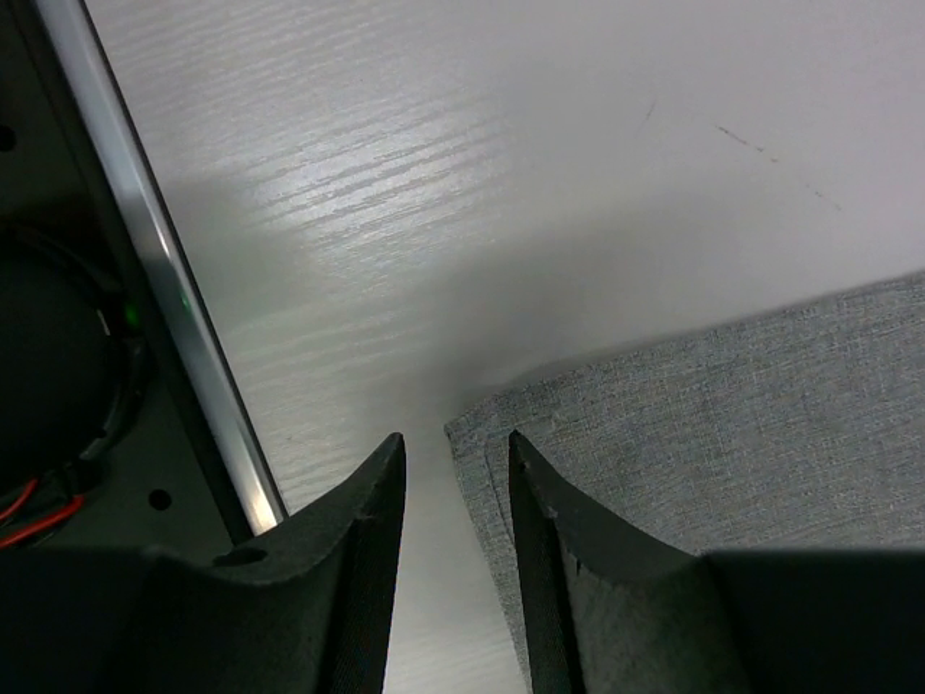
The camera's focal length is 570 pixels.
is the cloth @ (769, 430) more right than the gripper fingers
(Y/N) Y
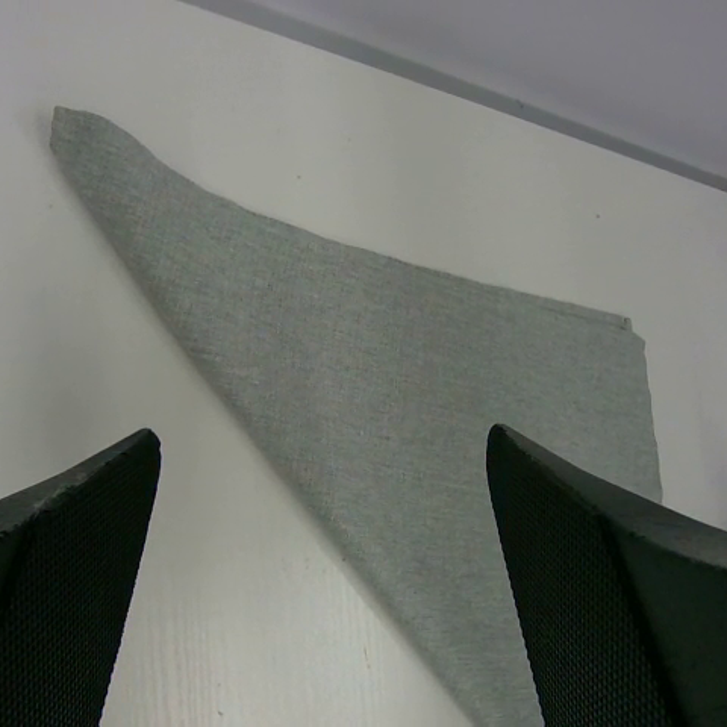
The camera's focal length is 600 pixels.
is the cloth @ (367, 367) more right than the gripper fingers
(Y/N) Y
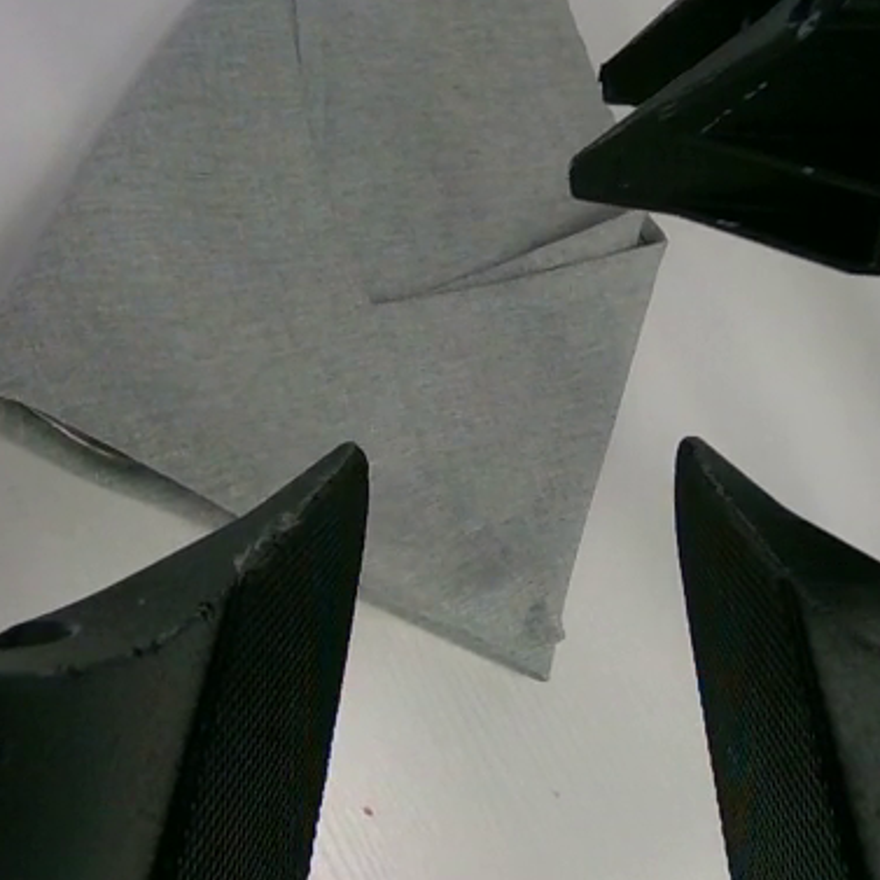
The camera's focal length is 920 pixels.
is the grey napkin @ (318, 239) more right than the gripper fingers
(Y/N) N
